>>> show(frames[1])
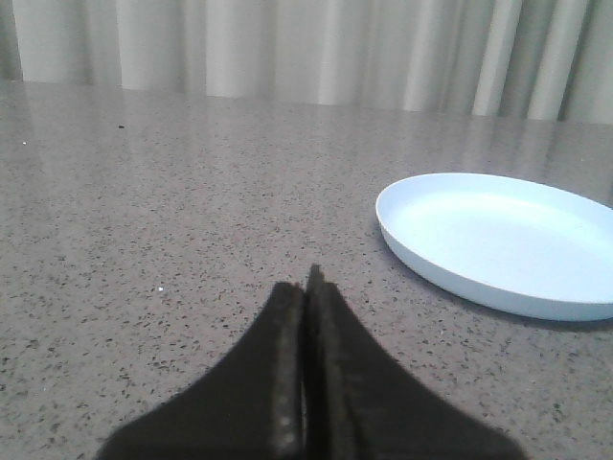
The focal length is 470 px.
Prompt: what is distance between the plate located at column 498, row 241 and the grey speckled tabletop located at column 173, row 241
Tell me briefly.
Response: Roughly 22.6 cm.

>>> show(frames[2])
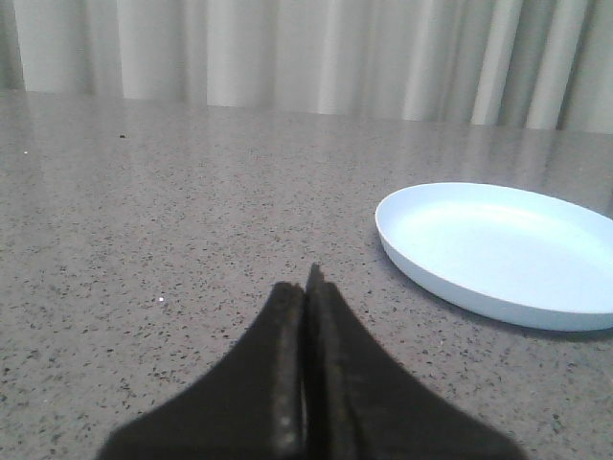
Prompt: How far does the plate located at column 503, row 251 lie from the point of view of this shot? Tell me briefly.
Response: Roughly 33.7 cm from the viewpoint.

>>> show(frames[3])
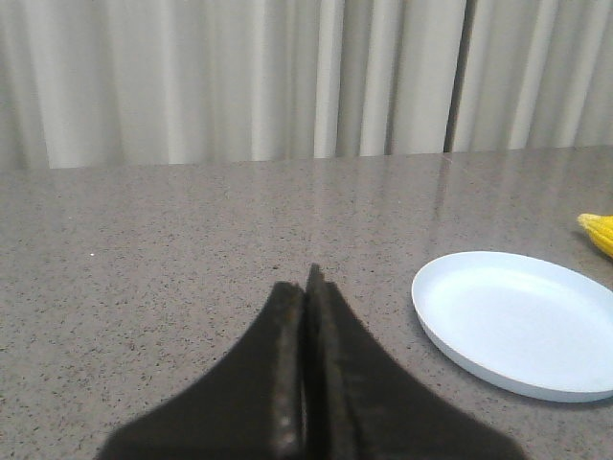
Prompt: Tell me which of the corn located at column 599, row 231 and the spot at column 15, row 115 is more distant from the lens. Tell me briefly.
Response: Farther: the spot at column 15, row 115

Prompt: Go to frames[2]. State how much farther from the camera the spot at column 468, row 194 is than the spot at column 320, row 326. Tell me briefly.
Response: 30.6 cm behind.

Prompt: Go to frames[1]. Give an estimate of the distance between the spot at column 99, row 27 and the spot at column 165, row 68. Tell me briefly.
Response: Around 11.4 cm.

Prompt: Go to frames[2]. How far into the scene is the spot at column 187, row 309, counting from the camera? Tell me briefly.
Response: It's about 25.5 cm away.

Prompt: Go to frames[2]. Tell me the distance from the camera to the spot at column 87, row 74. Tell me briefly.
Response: Its depth is about 75.5 cm.

